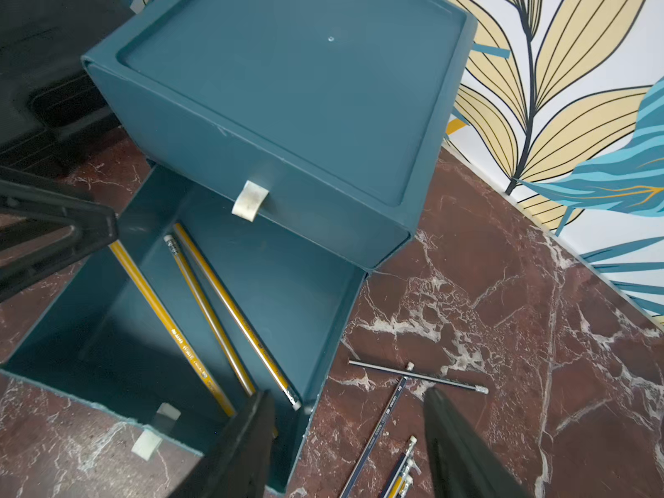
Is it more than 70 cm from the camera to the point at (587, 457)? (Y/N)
N
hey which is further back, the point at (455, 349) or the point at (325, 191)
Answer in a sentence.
The point at (455, 349) is more distant.
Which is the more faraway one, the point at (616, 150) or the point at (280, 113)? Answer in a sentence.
The point at (616, 150) lies farther out.
